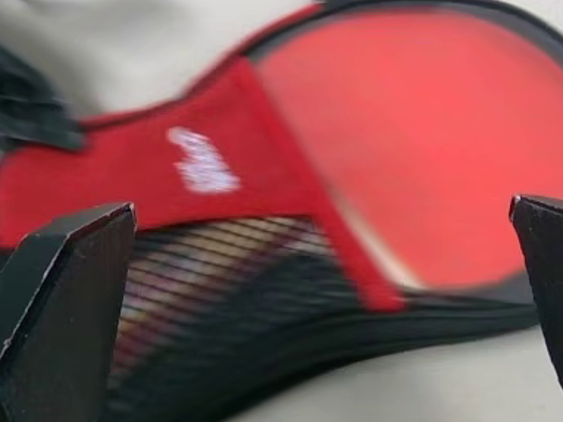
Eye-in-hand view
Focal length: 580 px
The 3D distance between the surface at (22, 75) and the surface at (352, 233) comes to 12.5 centimetres.
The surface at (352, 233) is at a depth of 19.7 centimetres.
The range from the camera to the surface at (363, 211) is 20.5 centimetres.
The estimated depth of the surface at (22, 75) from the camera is 19.2 centimetres.
